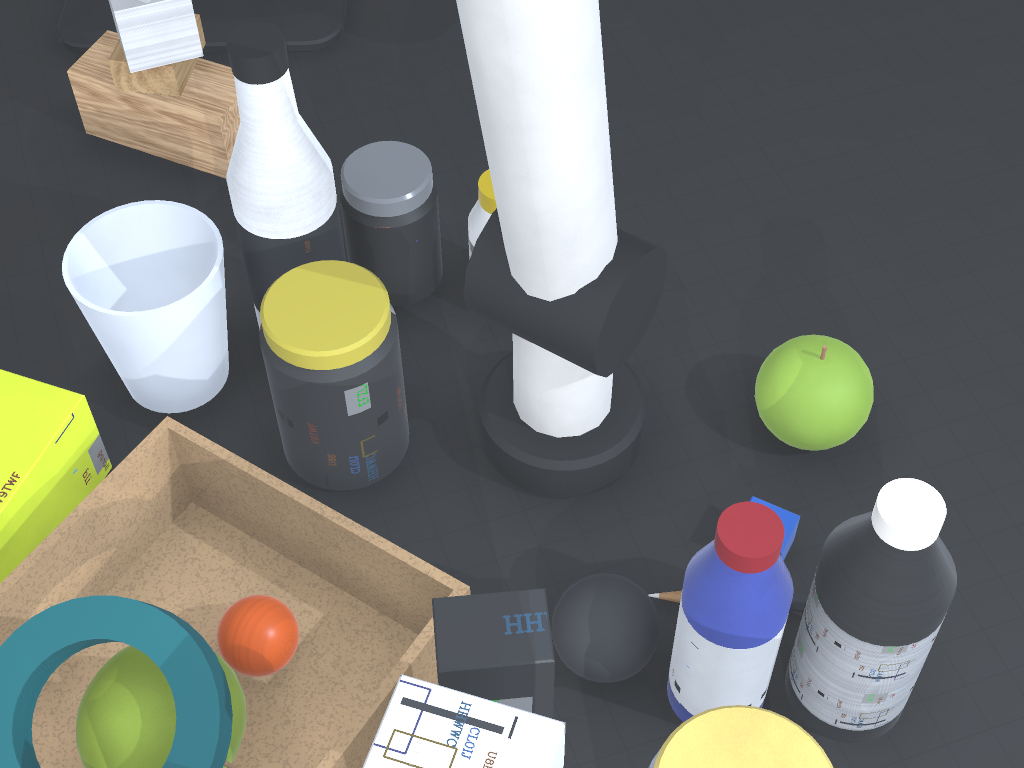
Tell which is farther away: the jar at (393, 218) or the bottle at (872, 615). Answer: jar
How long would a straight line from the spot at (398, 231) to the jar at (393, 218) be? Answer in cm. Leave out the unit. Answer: 0.9
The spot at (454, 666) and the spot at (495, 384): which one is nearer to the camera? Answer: spot at (454, 666)
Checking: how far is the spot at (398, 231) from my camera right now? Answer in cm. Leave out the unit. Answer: 88.4
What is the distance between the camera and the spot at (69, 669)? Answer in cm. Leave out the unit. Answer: 77.9
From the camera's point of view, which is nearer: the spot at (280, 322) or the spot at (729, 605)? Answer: spot at (729, 605)
